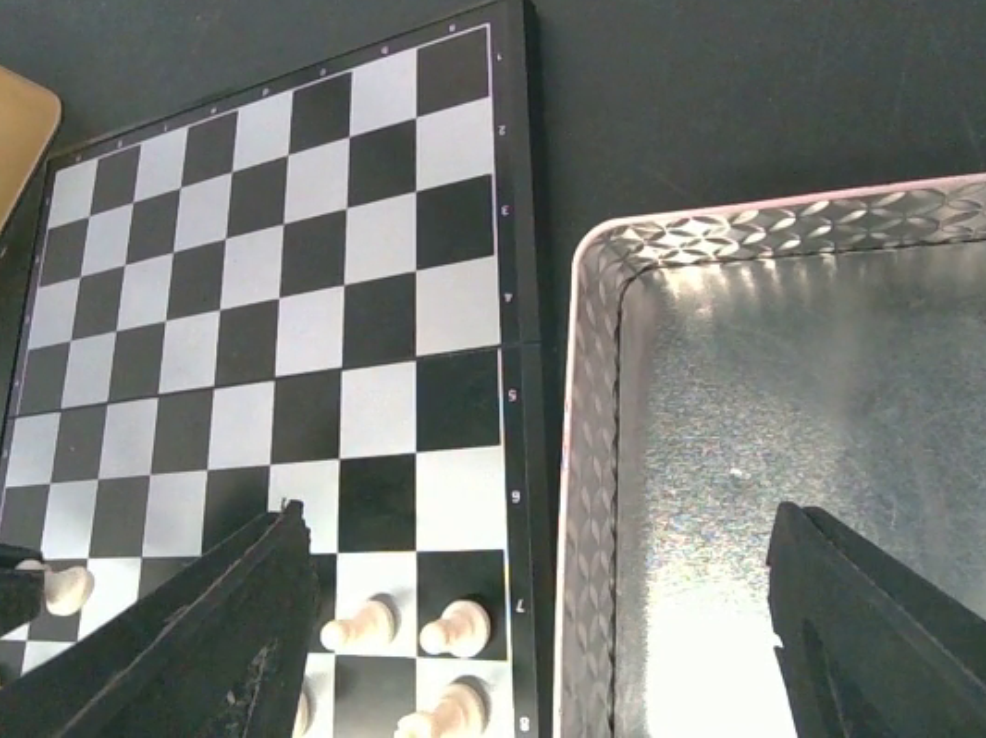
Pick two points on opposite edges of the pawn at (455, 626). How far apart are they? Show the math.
Actual size ≈ 1.5 cm
Edges: (455, 602), (455, 655)
Apparent size = 655 - 602 = 53 px
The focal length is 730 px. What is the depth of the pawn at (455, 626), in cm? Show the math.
Distance = focal length · actual size / apparent size = 730 · 1.5 / 53 = 20.7 cm
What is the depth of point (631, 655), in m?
0.21
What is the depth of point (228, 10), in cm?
37.5
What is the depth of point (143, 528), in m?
0.28
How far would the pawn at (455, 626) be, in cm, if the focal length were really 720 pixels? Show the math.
Distance = focal length · actual size / apparent size = 720 · 1.5 / 53 = 20.4 cm
